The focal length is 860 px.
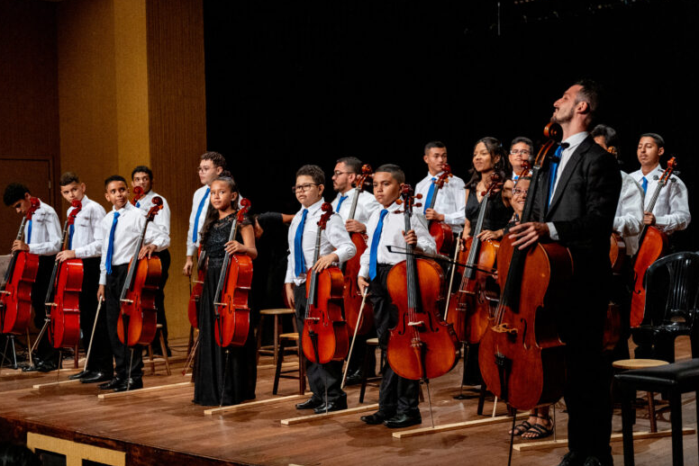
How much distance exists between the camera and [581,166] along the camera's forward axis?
3127 millimetres

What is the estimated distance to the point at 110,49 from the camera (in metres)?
8.45

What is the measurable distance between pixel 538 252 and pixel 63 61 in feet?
24.1

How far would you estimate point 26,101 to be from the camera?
889 centimetres

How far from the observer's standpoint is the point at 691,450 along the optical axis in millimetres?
3777

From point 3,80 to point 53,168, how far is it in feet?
3.34

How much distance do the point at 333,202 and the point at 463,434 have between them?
2583 mm

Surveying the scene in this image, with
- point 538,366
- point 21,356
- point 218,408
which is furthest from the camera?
point 21,356

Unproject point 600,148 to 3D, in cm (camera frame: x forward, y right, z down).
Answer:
(313, 91, -31)

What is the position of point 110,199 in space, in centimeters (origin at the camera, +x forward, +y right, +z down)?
(581, -161, -23)

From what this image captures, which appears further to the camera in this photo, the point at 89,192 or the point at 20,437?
the point at 89,192

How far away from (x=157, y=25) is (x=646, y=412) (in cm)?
574

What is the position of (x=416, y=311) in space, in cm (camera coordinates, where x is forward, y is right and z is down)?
(404, 31, 37)

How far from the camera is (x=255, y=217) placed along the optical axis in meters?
5.18

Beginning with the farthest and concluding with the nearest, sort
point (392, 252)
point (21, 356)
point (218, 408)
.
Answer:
1. point (21, 356)
2. point (218, 408)
3. point (392, 252)

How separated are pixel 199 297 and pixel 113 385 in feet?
2.70

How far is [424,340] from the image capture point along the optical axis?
406cm

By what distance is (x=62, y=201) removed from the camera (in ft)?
29.7

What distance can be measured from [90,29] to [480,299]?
18.8 feet

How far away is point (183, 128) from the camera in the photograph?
8.29 meters

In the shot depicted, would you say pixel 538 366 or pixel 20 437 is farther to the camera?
pixel 20 437

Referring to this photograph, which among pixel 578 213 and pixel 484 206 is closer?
pixel 578 213

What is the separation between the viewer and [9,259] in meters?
7.01
